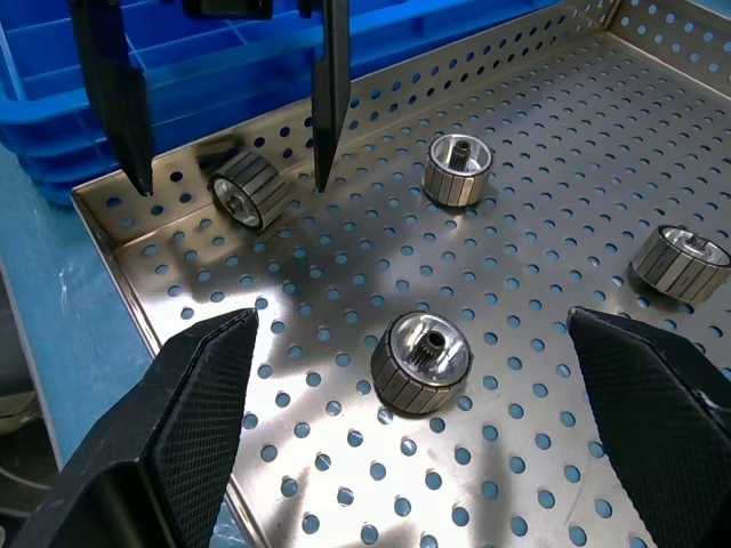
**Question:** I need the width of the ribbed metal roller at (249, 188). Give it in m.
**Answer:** 0.034 meters, roughly.

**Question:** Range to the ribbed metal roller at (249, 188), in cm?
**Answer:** Maybe 20.9 centimeters.

